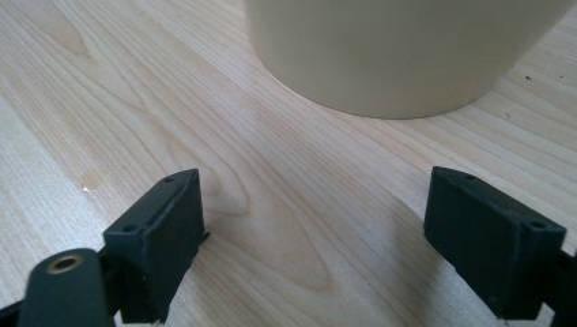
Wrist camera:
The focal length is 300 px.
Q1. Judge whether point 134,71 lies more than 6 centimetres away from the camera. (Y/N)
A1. Y

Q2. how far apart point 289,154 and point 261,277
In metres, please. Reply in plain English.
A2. A straight line from point 289,154 to point 261,277 would be 0.047 metres long.

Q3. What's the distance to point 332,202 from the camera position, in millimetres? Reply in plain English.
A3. In this image, the depth of point 332,202 is roughly 107 millimetres.

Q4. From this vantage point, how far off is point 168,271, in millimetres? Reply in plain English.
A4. Seen from the camera, point 168,271 lies at a depth of 67 millimetres.

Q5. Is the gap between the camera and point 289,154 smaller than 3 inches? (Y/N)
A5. N

